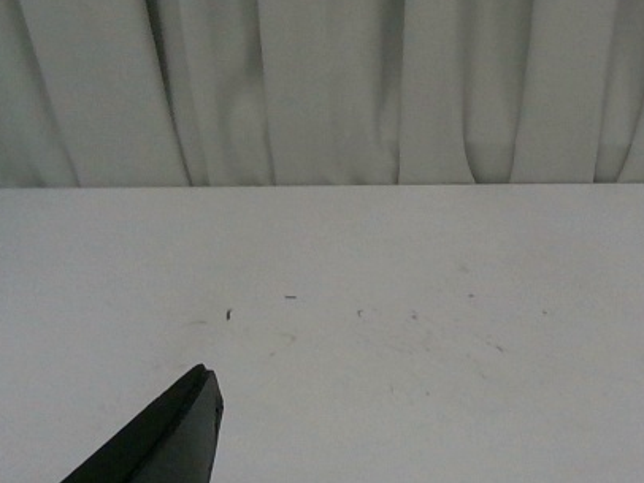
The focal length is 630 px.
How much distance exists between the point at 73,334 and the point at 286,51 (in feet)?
1.026

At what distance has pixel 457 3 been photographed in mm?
561

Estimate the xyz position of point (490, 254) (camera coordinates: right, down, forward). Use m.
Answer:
(0.164, 0.012, 0.598)

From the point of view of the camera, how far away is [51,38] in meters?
0.620

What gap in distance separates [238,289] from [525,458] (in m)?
0.289

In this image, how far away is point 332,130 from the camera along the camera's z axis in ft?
2.122

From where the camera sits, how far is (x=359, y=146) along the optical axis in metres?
0.660

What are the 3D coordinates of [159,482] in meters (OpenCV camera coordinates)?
(-0.020, 0.030, 0.083)

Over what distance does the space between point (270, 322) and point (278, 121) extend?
0.727 ft

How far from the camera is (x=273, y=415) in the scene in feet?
1.445

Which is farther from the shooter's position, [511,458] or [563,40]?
[563,40]

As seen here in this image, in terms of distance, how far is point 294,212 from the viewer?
0.699m

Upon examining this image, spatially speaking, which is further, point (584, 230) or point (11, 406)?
point (584, 230)

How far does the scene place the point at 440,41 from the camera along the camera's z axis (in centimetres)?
58.2

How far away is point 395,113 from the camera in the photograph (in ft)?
2.100

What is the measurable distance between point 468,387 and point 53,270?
41.0 cm

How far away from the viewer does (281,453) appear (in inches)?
16.22

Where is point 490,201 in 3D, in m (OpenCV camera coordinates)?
(0.189, -0.044, 0.690)

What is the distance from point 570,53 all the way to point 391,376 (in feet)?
1.160

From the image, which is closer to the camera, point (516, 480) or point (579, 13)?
point (516, 480)

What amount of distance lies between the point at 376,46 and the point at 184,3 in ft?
0.590

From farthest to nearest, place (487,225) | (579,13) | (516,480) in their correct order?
1. (487,225)
2. (579,13)
3. (516,480)

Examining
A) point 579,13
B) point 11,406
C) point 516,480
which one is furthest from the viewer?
point 579,13
